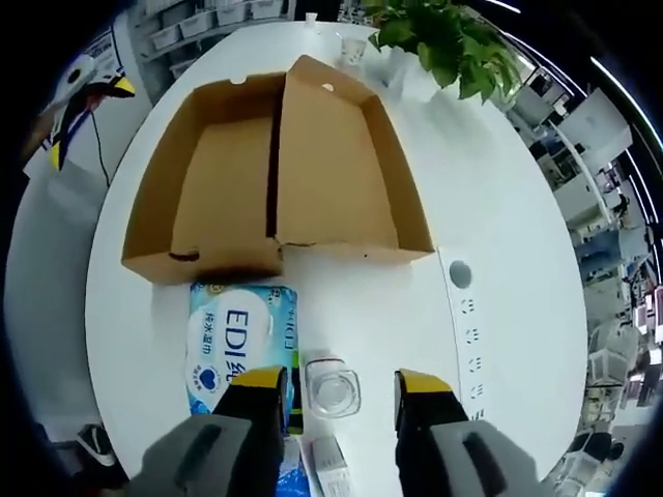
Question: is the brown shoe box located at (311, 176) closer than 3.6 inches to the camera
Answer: no

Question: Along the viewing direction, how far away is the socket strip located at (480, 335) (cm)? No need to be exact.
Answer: I'd estimate 25 centimetres.

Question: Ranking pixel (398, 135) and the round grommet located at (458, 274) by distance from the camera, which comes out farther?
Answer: That's pixel (398, 135).

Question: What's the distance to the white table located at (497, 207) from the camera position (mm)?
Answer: Maybe 333 millimetres.

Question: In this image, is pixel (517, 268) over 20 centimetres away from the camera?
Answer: yes

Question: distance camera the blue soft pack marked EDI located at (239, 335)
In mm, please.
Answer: The blue soft pack marked EDI located at (239, 335) sits about 150 millimetres away.

